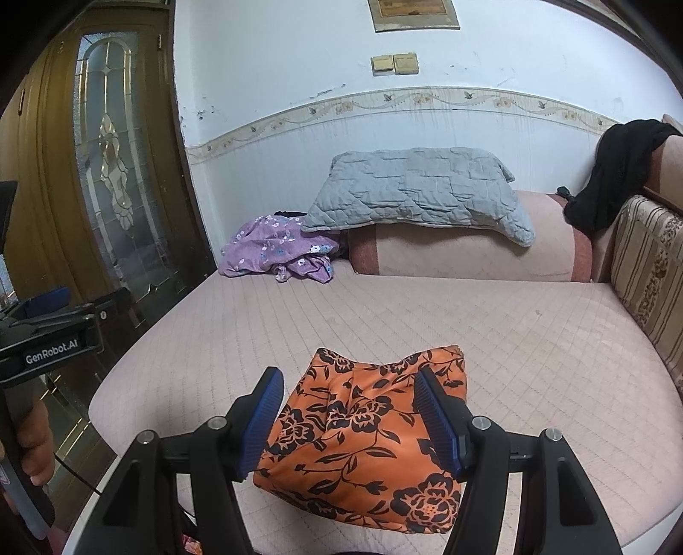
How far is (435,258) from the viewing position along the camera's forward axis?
28.36 inches

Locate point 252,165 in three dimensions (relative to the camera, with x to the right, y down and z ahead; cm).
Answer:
(-44.3, -63.6, 106.7)

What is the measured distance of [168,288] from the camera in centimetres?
105.5

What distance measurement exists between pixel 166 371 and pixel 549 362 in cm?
81.6

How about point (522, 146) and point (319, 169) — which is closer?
point (522, 146)

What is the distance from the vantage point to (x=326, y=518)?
0.234 meters

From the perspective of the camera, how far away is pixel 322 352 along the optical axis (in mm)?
415

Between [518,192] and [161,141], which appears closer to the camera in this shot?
[518,192]

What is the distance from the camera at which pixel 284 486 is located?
225 mm

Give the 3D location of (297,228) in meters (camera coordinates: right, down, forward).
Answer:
(-0.156, -0.229, 0.809)

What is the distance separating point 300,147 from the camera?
96.8cm

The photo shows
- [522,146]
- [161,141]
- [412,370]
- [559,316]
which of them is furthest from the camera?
[161,141]

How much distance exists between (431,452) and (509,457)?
8.87 inches

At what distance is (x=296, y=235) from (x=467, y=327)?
21.91 inches

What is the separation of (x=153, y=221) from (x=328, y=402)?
1.162 metres

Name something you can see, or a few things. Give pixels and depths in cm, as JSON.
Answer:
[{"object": "orange floral cloth", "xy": [363, 431], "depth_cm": 27.7}]

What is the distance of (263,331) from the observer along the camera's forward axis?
0.588 m

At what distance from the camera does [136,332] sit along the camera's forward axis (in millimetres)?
872
